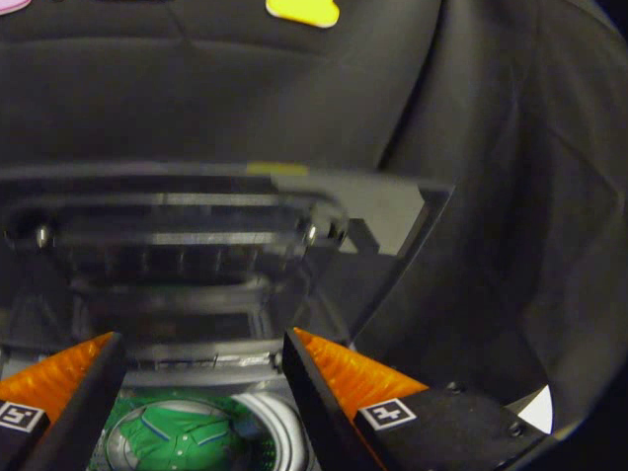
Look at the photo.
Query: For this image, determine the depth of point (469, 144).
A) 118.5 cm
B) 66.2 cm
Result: B) 66.2 cm
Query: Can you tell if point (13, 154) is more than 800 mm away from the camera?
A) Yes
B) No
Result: B) No
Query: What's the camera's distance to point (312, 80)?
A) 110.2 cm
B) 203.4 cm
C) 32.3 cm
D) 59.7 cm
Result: D) 59.7 cm
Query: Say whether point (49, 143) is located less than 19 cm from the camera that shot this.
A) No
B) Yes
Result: A) No
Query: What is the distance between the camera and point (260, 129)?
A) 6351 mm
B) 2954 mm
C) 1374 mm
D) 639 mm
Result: D) 639 mm
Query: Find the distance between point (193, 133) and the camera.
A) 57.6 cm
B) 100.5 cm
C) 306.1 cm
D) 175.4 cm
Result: A) 57.6 cm
